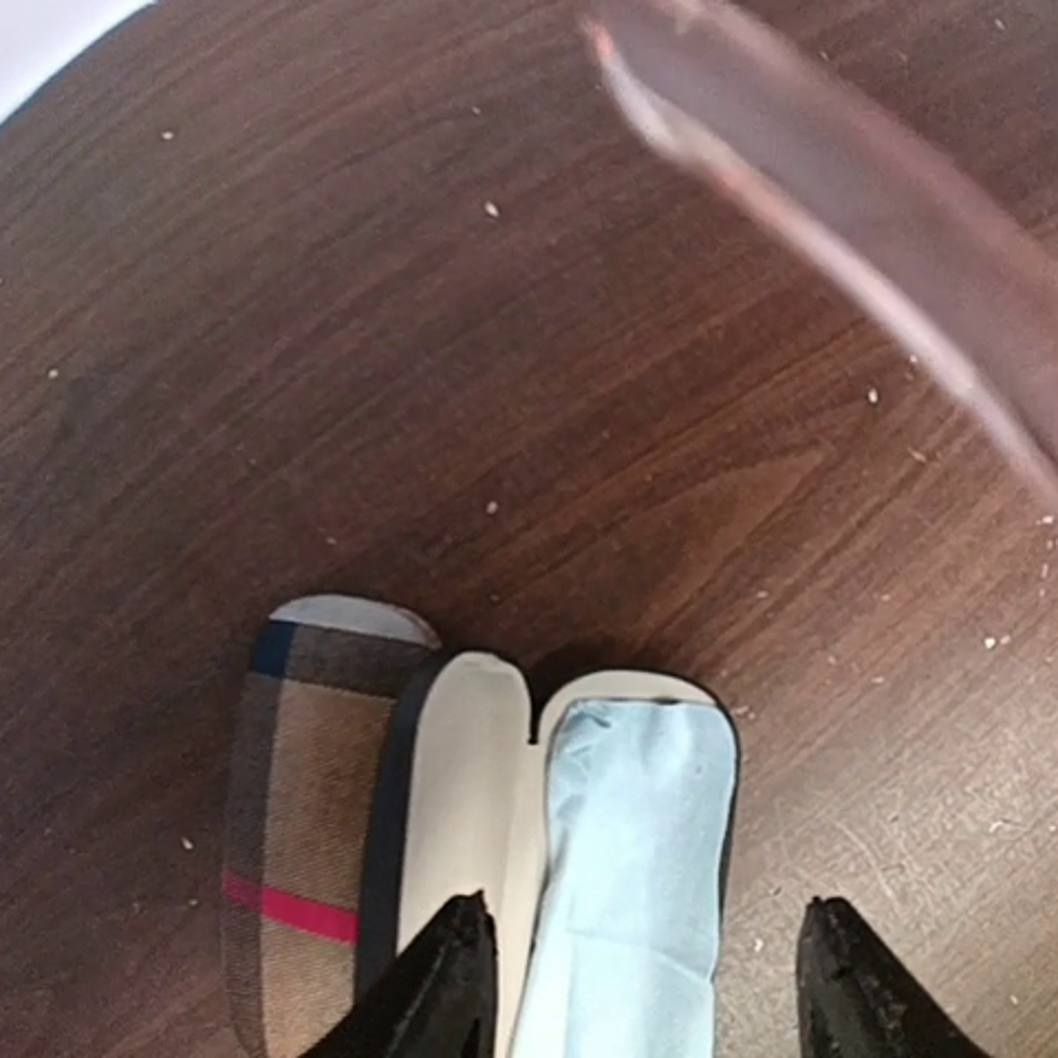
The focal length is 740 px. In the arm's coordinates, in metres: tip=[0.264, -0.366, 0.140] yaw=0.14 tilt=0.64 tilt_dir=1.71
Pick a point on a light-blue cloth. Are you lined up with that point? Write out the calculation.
Light-blue cloth: at (642, 776)
Where the gripper would land if it went straight down: (646, 821)
Gap right in the picture ≈ -0.001 m
Gap up in the picture ≈ 0.013 m
Picture right, in the arm's axes = (cos(yaw), sin(yaw)) = (cos(0.14), sin(0.14)) = (0.990, 0.140)
Picture up, in the arm's axes = (-sin(yaw), cos(yaw)) = (-0.140, 0.990)
Move = gap right · picture right + gap up · picture up = -0.001 · (0.990, 0.140) + 0.013 · (-0.140, 0.990) = (-0.003, 0.013) m
Goal = tip + move = (0.264, -0.366) + (-0.003, 0.013) = (0.261, -0.353) m
Distance to move = √((-0.003)² + 0.013²) = 0.013 m
Lined up (within 0.02 m)? 0.013 < 0.02, so yes
